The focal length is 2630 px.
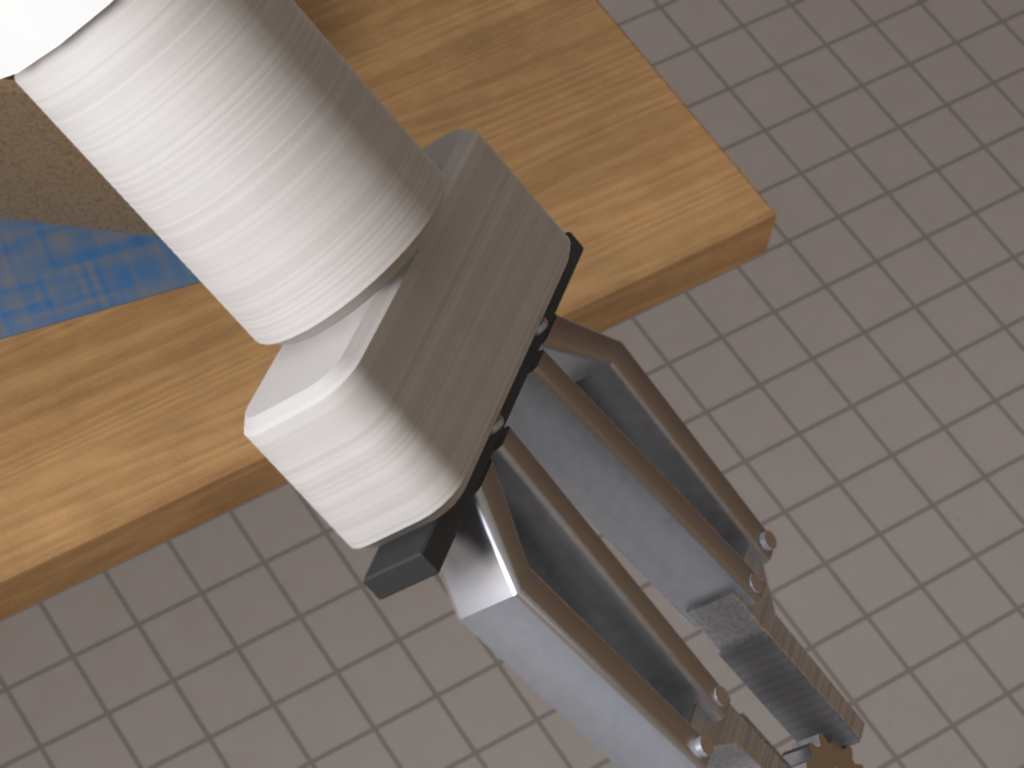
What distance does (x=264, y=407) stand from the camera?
1.698 ft

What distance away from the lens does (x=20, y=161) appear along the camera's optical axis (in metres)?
0.971

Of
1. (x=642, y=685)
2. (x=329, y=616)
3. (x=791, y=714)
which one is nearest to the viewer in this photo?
(x=642, y=685)

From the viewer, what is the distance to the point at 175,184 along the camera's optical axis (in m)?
0.512

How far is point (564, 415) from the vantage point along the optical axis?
0.570 metres

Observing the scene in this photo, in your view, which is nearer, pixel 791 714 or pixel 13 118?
pixel 791 714

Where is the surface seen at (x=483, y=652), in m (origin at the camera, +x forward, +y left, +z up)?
(1.929, 0.021, -0.197)

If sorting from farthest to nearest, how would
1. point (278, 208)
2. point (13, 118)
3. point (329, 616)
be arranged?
point (329, 616) → point (13, 118) → point (278, 208)

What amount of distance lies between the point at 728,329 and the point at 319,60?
1611 mm

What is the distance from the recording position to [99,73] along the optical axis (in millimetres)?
501

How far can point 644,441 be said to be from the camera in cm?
59.8

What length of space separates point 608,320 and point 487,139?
0.088m

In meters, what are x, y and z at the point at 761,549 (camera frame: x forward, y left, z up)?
(0.605, -0.057, -0.038)

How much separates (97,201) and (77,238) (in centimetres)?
2.0

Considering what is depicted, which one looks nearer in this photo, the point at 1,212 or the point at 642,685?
the point at 642,685

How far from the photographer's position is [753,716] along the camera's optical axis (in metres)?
1.921

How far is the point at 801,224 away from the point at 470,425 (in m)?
1.681

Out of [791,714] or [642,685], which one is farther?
[791,714]

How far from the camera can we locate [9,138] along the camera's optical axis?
0.960m

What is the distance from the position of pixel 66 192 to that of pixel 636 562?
449mm

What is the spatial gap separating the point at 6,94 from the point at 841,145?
137.9cm

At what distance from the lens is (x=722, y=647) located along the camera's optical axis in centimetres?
60.4

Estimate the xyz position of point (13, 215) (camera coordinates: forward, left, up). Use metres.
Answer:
(0.998, 0.189, 0.064)
